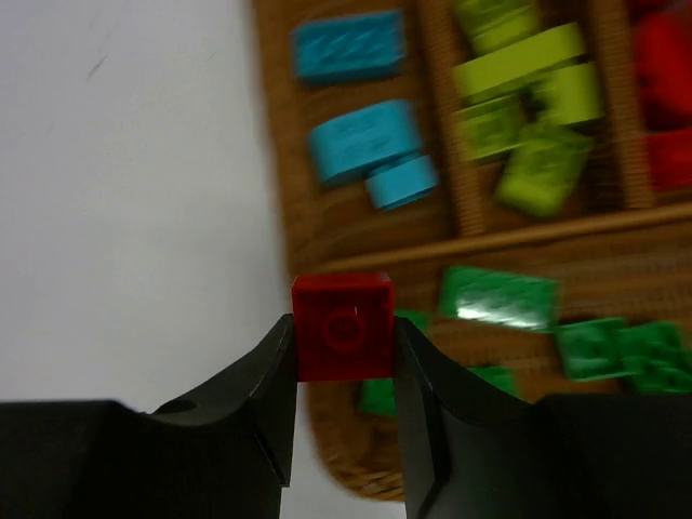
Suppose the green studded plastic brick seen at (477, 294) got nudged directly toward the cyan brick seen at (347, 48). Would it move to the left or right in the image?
left
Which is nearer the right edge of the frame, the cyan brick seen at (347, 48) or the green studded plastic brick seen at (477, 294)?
the green studded plastic brick
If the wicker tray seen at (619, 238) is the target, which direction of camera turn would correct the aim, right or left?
right
